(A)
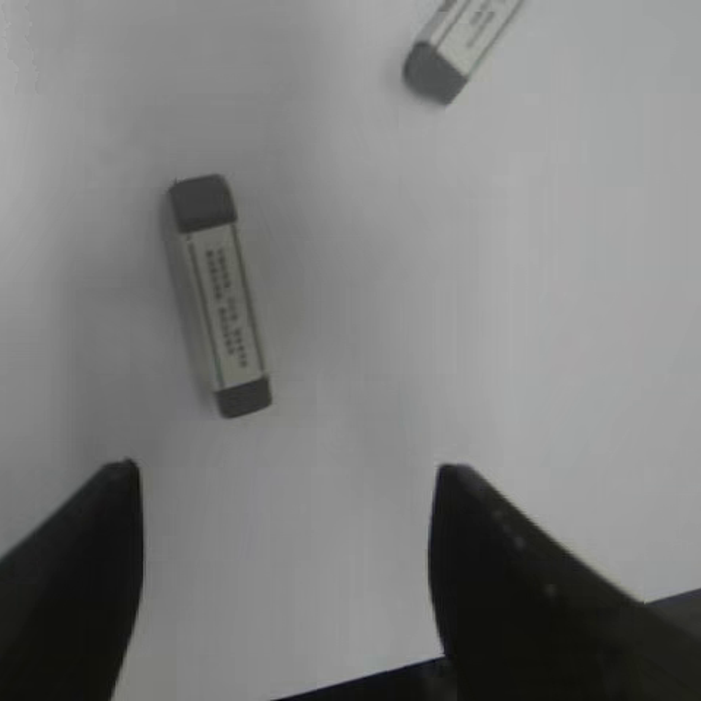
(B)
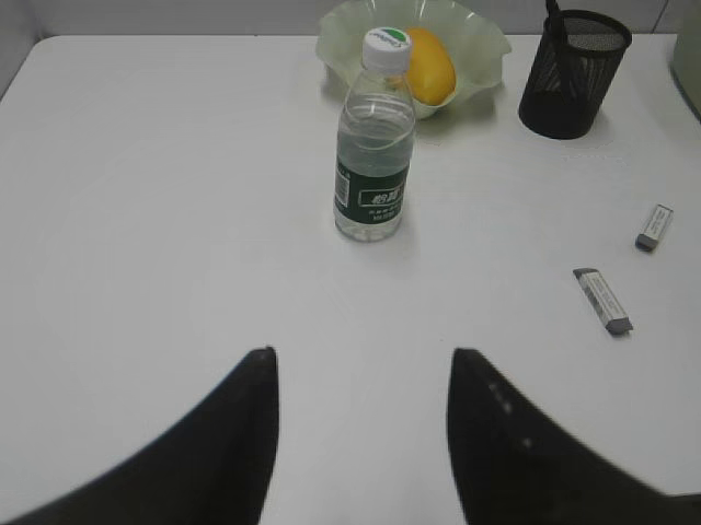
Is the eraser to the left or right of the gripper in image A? left
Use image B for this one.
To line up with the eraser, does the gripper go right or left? right
